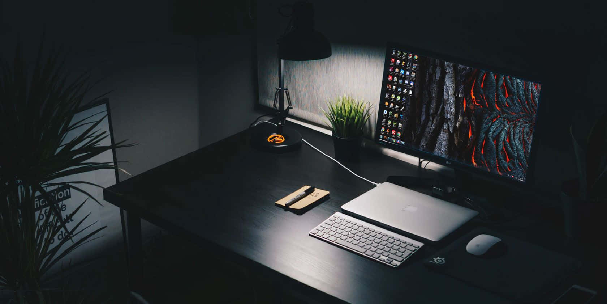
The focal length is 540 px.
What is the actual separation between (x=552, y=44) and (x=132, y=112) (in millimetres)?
1797

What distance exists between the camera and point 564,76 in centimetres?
169

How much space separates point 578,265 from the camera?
56.2 inches

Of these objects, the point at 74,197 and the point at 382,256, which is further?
the point at 74,197

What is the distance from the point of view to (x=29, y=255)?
1752 mm

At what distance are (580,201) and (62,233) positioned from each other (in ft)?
6.40

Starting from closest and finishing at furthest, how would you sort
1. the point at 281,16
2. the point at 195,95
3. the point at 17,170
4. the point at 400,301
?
the point at 400,301 → the point at 17,170 → the point at 281,16 → the point at 195,95

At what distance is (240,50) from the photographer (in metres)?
2.59

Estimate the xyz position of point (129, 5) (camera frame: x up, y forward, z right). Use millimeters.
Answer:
(642, 2363, -768)

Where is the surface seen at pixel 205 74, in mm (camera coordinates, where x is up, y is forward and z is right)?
(401, 2789, -510)

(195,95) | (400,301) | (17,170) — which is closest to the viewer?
(400,301)

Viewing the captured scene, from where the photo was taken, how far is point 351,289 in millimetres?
1327

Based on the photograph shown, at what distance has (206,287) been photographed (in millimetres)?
2584

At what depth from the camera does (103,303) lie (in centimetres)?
181

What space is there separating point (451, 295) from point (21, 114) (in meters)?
1.36

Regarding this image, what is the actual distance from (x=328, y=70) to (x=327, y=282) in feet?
3.74

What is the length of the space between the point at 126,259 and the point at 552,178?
6.24 ft

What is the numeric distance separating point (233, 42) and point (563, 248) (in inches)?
67.5

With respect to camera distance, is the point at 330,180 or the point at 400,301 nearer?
the point at 400,301

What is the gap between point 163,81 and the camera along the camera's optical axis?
2627 millimetres

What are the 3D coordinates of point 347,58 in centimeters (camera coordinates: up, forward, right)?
(38, 219, 18)

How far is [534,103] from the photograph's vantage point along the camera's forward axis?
1552mm
